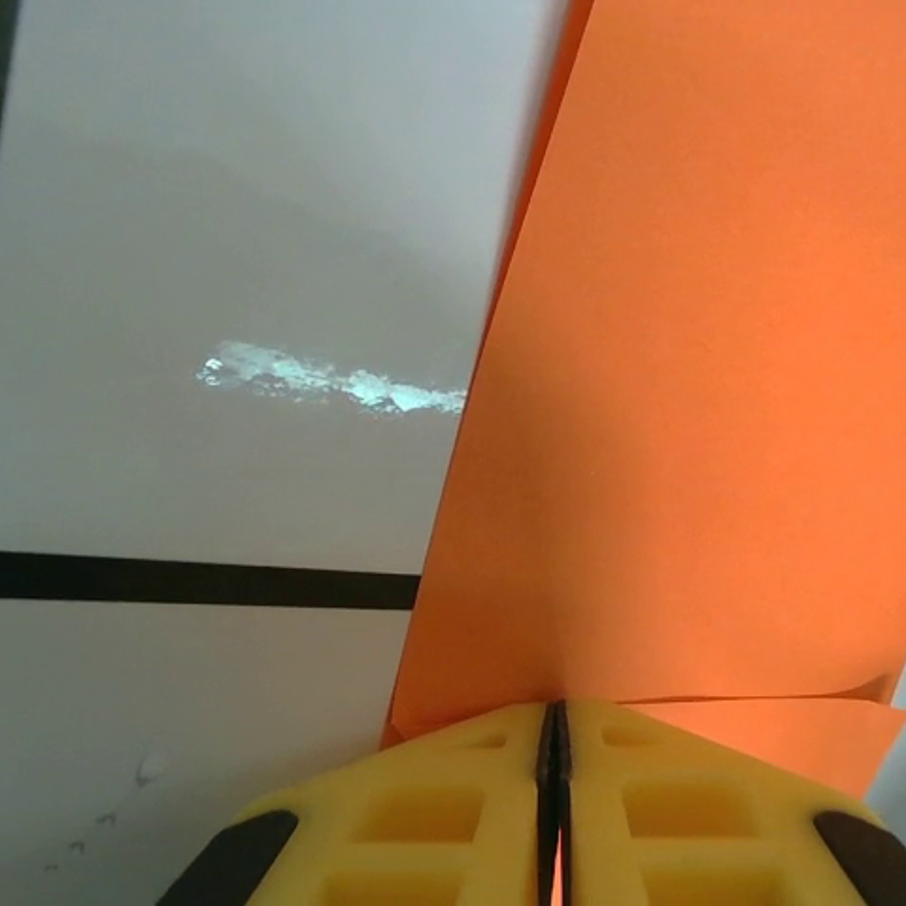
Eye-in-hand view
Looking down the gripper's axis, the fingertips are behind the orange sheet at 799,218 by 3 cm.
For the TCP to aim directly at the orange sheet at 799,218, the required in-plane correction is 3 cm to the right and 6 cm up.
Before approaching the tile at 150,716, the arm must first move 4 cm to the left and 2 cm up.
